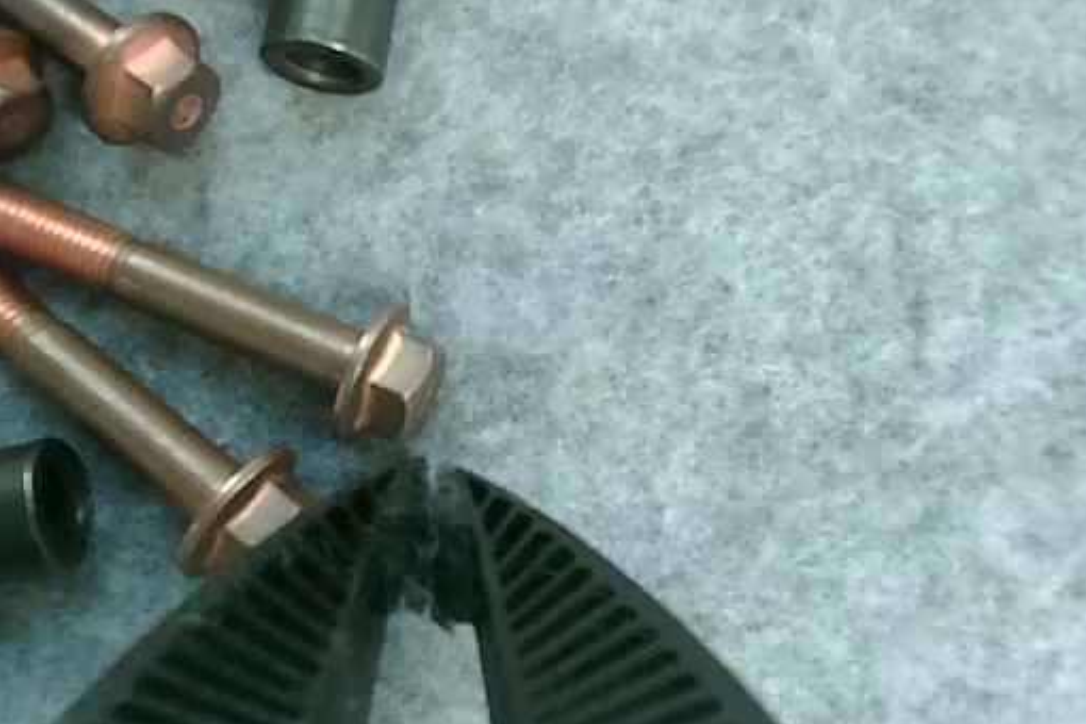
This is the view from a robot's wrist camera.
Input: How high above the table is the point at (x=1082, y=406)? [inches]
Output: 0.0 inches.
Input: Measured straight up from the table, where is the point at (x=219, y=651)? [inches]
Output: 1.8 inches.
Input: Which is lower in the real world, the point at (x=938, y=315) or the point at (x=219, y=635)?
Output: The point at (x=938, y=315).
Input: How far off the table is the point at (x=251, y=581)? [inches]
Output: 1.5 inches.
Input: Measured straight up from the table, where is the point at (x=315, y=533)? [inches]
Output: 1.1 inches.
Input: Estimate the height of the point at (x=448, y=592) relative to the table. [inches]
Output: 0.8 inches.
